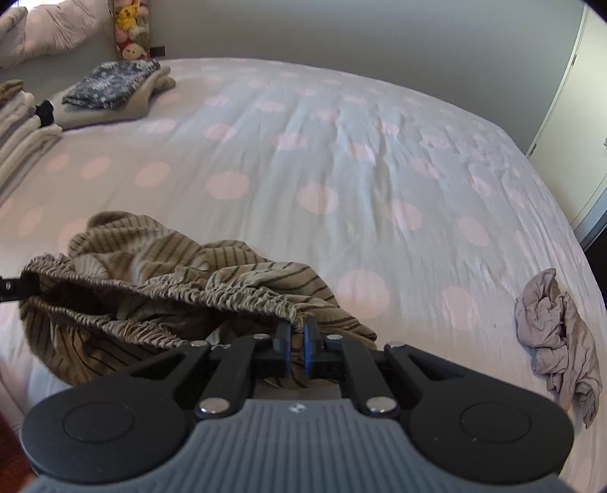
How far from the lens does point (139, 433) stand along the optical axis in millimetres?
42

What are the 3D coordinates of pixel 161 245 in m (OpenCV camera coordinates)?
(-0.127, -0.010, 0.238)

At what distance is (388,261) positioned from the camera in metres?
0.386

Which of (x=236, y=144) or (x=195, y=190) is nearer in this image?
(x=195, y=190)

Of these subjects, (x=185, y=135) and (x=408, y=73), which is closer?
(x=185, y=135)

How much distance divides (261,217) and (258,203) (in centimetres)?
3.0

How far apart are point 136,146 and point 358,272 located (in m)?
0.502

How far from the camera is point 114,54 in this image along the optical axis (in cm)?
134.1

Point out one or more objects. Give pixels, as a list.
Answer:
- pants (152,273)
- crumpled grey garment (558,341)

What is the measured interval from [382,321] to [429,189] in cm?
31.5

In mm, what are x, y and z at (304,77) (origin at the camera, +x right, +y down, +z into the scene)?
(14, -612, 836)

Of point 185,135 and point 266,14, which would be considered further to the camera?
point 266,14

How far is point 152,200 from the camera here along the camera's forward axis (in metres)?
0.405

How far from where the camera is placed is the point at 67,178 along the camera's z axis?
0.417 metres

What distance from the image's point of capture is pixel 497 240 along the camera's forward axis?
0.450m

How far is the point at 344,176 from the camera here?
1.614 ft

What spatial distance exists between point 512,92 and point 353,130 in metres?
1.756

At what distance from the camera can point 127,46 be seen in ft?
4.273
